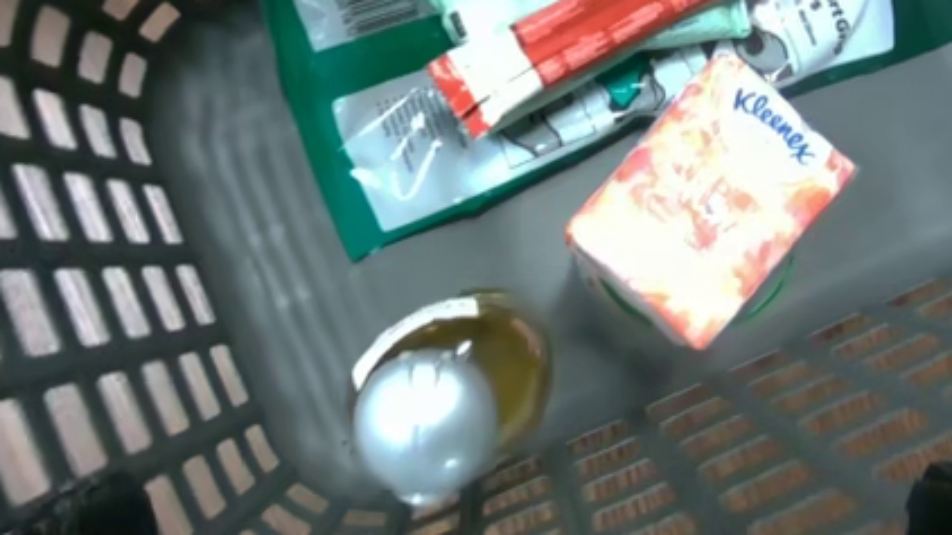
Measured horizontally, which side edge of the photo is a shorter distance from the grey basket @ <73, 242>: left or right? left
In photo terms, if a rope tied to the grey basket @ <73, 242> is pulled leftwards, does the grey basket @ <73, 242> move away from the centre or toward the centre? away from the centre
